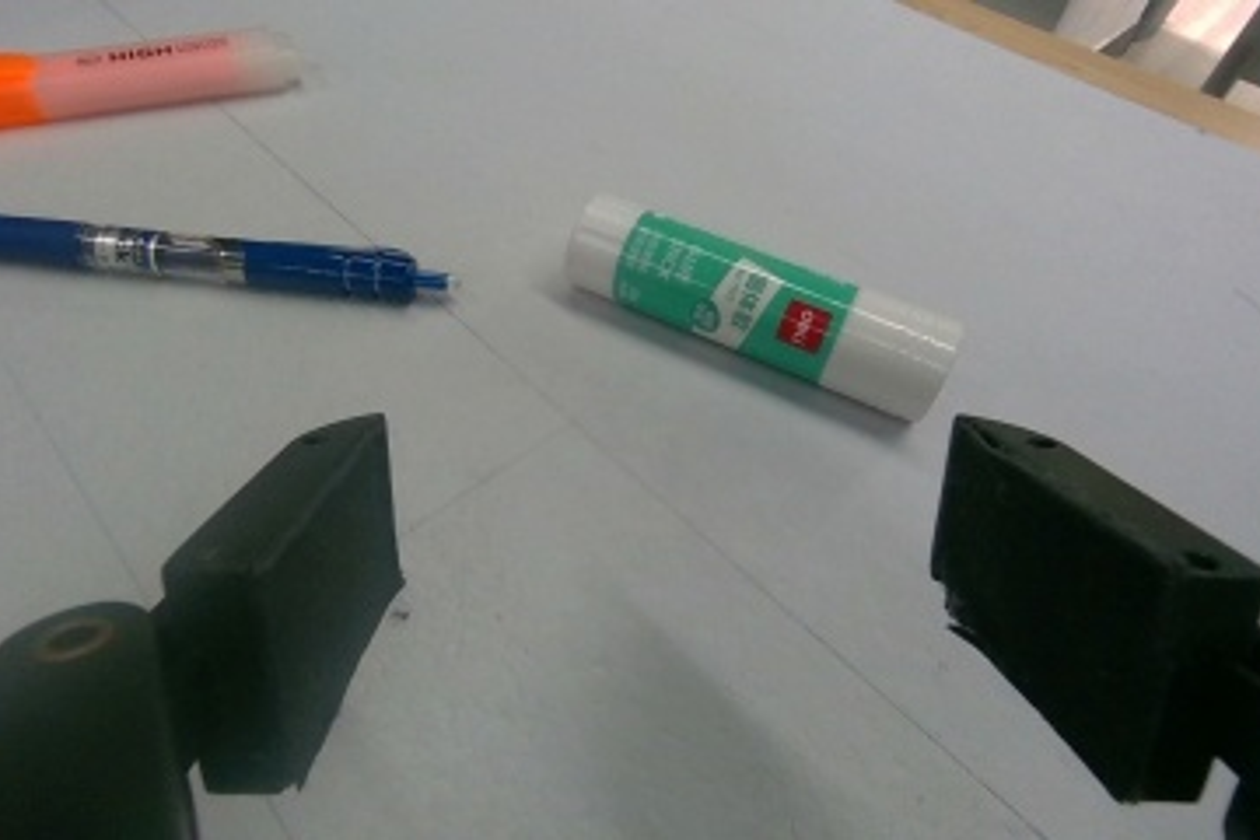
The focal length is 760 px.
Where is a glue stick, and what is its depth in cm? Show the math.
Pixel: (827, 330)
Edge pixels: (572, 236), (942, 374)
Apparent span = √((942 − 572)² + (374 − 236)²) = 395 px
Real span ≈ 9.5 cm
Depth = focal length × real span / apparent span = 760 × 9.5 / 395 = 18.3 cm
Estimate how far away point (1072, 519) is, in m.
0.07
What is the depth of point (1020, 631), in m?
0.08
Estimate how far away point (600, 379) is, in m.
0.19
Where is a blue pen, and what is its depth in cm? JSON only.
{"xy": [281, 267], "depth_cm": 19.6}
